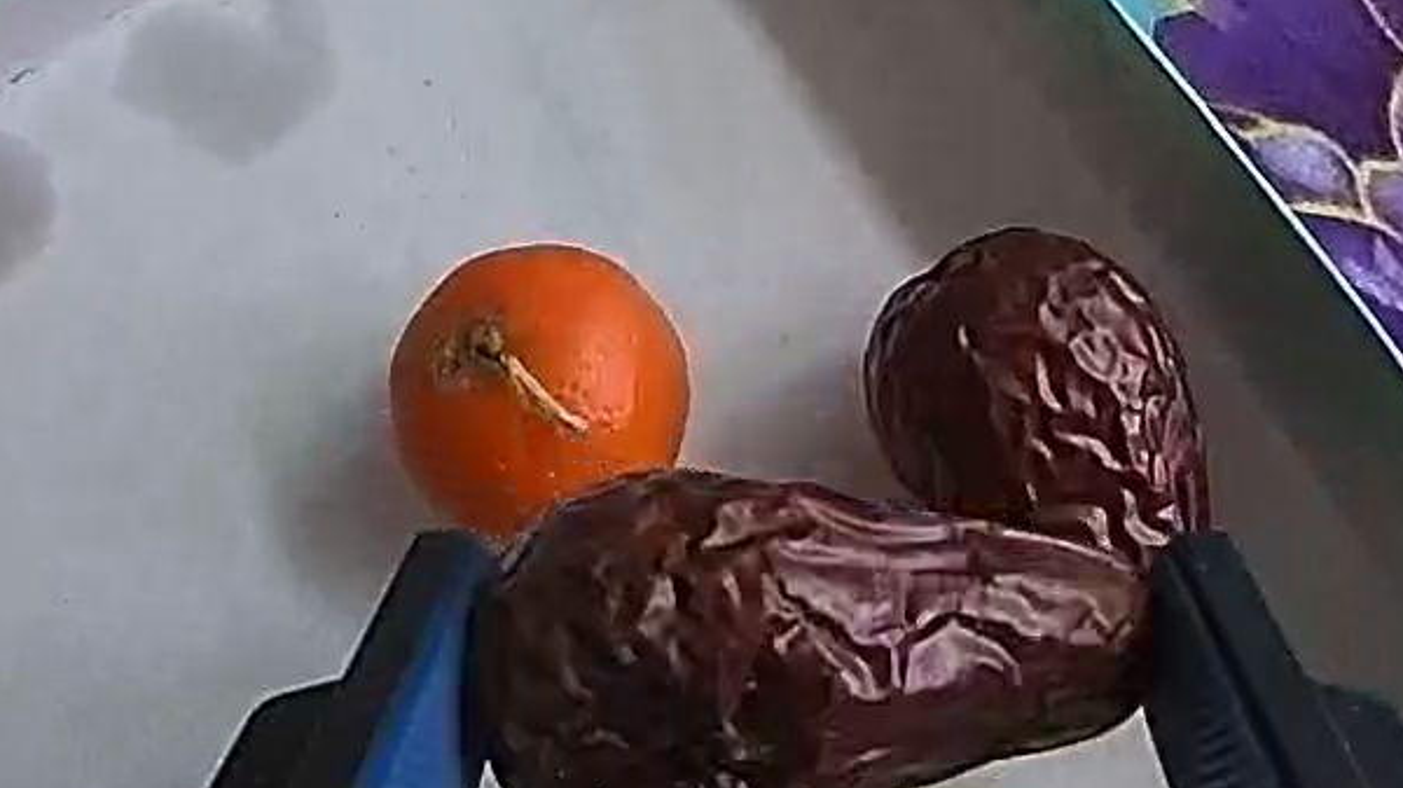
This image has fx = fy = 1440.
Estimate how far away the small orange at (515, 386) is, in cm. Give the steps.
Actual size ≈ 3.5 cm
Edge pixels: (396, 440), (667, 318)
Size in the image = √((667 - 396)² + (440 - 318)²) = 297 px
Distance from the camera = focal length · actual size / size in the image = 1440 · 3.5 / 297 = 17.0 cm
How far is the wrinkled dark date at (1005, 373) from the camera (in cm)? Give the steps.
Actual size ≈ 3.8 cm
Edge pixels: (871, 337), (1198, 425)
Size in the image = √((1198 - 871)² + (425 - 337)²) = 339 px
Distance from the camera = focal length · actual size / size in the image = 1440 · 3.8 / 339 = 16.1 cm
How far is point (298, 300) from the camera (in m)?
0.202
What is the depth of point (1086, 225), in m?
0.187
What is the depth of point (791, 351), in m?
0.187
